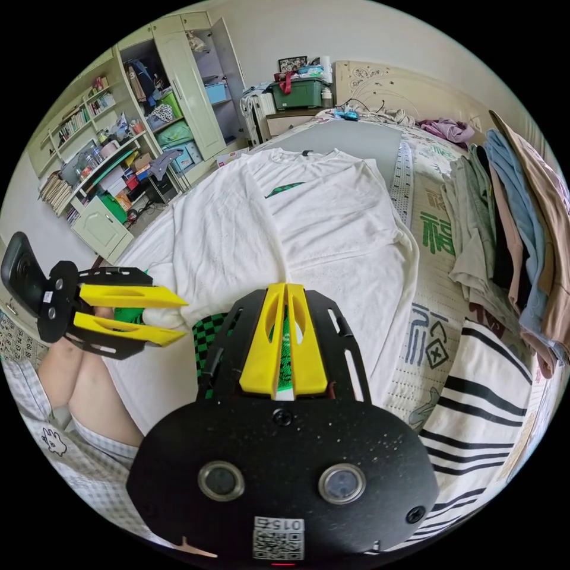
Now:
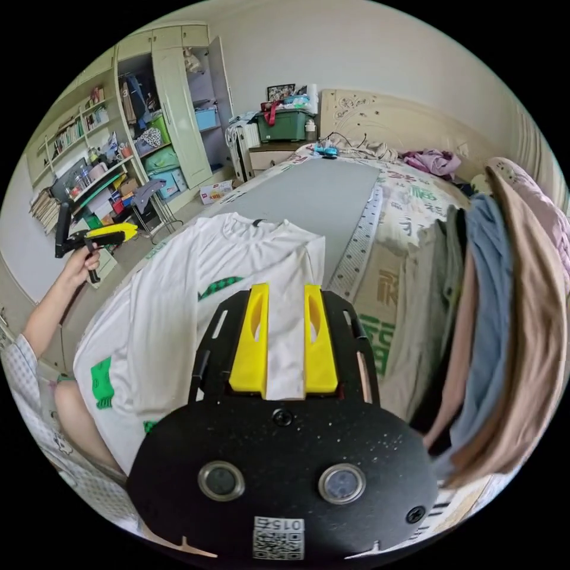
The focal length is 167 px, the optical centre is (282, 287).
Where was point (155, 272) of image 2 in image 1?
[201, 195]
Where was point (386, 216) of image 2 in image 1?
[418, 159]
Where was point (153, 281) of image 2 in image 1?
[201, 200]
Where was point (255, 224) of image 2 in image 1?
[304, 154]
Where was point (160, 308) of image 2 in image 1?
[217, 213]
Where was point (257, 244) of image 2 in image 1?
[313, 164]
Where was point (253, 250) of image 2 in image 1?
[311, 168]
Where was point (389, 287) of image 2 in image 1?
[436, 200]
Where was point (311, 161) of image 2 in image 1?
[334, 121]
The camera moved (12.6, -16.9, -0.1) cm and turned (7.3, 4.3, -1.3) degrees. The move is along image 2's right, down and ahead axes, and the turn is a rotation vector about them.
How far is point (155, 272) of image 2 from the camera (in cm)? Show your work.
In image 1: (201, 195)
Lens distortion: too large to triangulate
Estimated depth: about 41.5 cm
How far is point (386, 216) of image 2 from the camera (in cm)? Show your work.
In image 1: (418, 159)
Lens distortion: too large to triangulate
Estimated depth: about 48.9 cm
